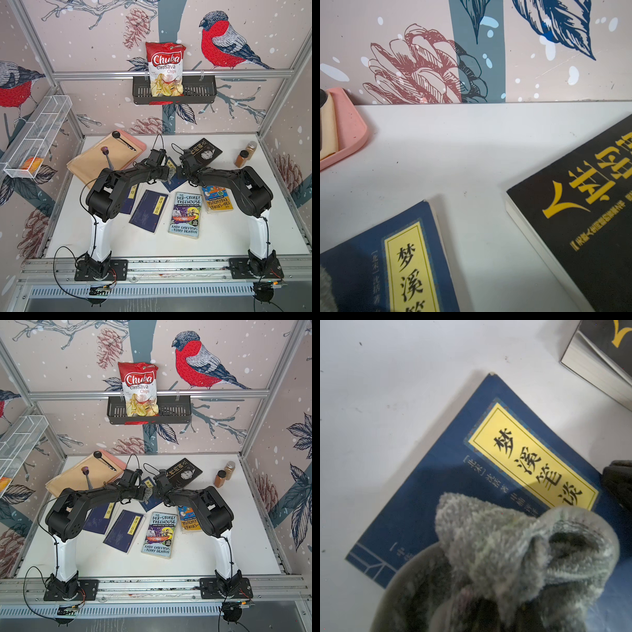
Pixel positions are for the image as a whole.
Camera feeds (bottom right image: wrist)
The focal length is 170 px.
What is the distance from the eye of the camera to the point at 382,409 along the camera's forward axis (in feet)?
0.404

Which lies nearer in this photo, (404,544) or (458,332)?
(404,544)

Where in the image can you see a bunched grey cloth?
(512,543)

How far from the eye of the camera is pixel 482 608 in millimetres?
67

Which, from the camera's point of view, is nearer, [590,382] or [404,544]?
[404,544]

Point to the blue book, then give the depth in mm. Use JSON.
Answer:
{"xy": [429, 471], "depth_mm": 113}

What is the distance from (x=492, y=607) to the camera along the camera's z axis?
0.066 meters

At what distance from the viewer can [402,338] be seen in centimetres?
13.1

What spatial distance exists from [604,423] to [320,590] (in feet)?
0.685

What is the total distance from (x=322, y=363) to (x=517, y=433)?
0.132 m

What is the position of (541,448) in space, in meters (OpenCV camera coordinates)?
(0.046, -0.019, 0.118)

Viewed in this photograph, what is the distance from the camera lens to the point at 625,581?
4.25 inches

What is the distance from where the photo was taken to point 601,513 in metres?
0.114

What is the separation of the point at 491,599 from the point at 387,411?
0.388 ft

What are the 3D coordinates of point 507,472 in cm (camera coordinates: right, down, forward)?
(2.1, -0.2, 11.4)

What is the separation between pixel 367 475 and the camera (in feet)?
0.386

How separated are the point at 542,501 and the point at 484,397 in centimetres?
7.8

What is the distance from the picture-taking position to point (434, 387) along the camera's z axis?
12.6cm
